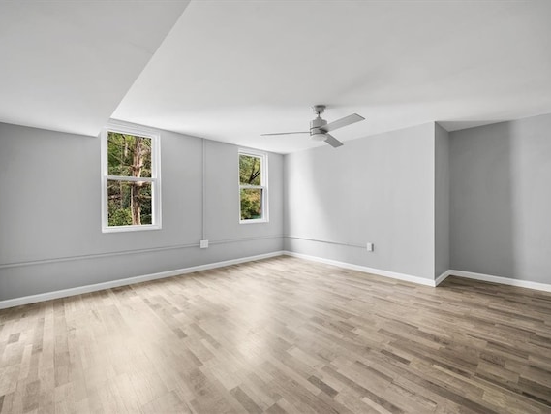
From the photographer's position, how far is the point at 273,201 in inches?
242

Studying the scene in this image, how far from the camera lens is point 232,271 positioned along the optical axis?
4.73 meters

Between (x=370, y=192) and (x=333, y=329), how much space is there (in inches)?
111

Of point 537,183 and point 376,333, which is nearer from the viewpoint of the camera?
point 376,333

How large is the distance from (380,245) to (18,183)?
5.27 metres

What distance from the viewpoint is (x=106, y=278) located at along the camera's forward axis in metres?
3.84

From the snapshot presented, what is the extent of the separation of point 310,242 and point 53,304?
14.2ft

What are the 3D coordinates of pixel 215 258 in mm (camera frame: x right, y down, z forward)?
(-1176, 1014, 5059)

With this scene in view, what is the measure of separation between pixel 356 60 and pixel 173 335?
118 inches

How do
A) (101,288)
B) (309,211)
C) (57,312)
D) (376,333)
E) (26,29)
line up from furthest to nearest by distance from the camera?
(309,211) > (101,288) > (57,312) > (376,333) > (26,29)

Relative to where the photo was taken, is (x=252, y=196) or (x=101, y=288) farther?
(x=252, y=196)

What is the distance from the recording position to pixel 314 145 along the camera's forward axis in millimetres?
5459

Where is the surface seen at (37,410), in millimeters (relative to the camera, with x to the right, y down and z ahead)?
(-1421, 1216, 1568)

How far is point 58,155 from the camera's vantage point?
3.51 metres

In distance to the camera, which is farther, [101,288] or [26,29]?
[101,288]

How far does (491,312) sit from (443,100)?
99.3 inches

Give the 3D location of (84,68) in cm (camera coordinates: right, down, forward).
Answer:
(-141, -103, 193)

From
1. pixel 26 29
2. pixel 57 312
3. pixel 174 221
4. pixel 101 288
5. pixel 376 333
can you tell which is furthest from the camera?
pixel 174 221

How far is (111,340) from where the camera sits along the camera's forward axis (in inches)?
93.5

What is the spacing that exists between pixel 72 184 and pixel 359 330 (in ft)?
13.4

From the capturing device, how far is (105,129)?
12.7 feet

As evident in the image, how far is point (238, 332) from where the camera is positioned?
8.17ft

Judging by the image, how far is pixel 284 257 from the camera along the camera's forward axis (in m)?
6.00
